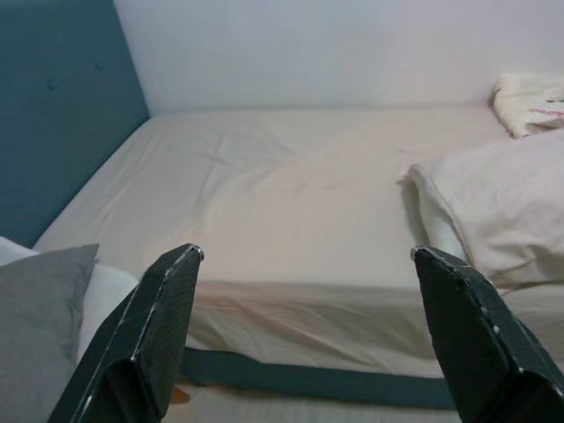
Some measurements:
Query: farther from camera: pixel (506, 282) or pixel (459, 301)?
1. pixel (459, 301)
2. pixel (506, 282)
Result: 2.
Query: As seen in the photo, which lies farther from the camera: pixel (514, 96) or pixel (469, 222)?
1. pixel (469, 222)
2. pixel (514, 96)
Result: 2.
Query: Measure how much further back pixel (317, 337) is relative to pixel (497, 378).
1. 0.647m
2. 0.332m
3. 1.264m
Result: 1.
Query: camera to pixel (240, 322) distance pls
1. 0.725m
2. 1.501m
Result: 1.
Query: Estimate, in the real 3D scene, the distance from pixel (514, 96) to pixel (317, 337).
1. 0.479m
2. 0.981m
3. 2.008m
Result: 2.
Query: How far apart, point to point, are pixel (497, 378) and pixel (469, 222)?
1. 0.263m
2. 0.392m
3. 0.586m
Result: 3.
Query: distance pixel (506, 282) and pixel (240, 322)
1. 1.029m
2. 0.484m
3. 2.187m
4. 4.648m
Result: 2.
